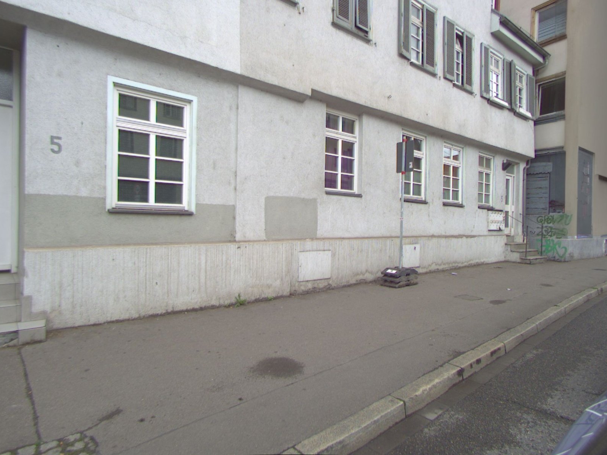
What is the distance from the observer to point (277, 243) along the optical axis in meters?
6.37

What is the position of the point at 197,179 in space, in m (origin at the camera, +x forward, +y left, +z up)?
(5.60, 1.59, 0.69)

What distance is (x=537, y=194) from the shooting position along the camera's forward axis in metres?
14.4

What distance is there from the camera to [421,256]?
9390 millimetres

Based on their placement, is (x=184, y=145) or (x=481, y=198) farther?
(x=481, y=198)

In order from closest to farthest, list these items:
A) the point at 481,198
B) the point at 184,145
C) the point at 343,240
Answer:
the point at 184,145
the point at 343,240
the point at 481,198

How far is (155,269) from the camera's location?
505 centimetres

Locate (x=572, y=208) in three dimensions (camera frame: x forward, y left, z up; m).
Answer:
(13.39, -9.39, 0.63)

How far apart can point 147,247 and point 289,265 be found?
95.2 inches

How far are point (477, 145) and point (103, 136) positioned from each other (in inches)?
407

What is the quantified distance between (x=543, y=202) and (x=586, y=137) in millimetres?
2624

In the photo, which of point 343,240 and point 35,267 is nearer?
point 35,267

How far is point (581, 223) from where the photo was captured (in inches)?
556

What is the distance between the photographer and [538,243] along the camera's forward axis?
47.0 ft

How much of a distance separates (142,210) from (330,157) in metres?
4.14

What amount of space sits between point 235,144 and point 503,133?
958 centimetres

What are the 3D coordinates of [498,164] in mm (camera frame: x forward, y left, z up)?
(12465, -6380, 1994)

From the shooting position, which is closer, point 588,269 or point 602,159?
point 588,269

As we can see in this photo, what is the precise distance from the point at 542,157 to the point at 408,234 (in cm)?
856

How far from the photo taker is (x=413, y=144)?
30.8 ft

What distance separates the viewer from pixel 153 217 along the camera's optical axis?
5190mm

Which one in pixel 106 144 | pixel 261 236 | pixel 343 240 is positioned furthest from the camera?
pixel 343 240

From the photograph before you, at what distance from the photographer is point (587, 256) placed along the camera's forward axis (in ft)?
45.5
